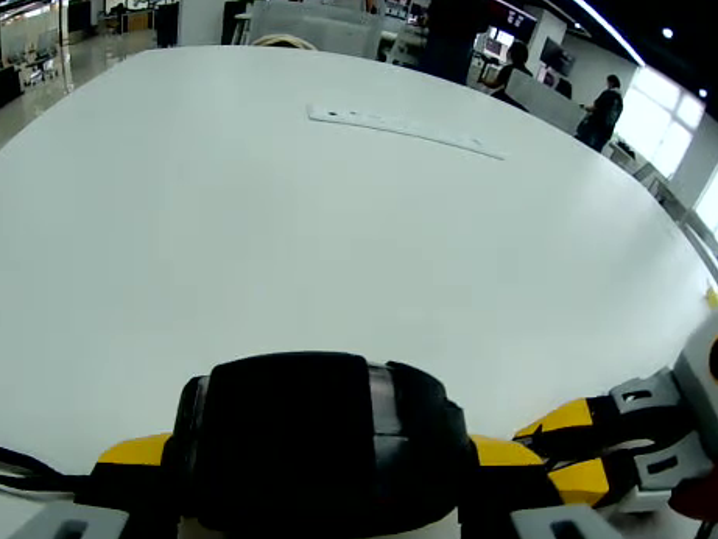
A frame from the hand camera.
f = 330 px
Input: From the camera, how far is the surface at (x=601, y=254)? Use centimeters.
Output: Approximately 34.8 centimeters.
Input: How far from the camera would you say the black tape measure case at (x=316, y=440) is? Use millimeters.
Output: Approximately 56 millimeters.
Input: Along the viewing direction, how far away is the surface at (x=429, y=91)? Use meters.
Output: Approximately 0.675 meters.
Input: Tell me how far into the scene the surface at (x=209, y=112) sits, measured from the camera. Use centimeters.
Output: Approximately 33.4 centimeters.
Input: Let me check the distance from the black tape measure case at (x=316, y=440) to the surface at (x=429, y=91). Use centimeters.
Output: Approximately 78.4 centimeters.
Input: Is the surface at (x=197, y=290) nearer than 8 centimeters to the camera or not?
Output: No.
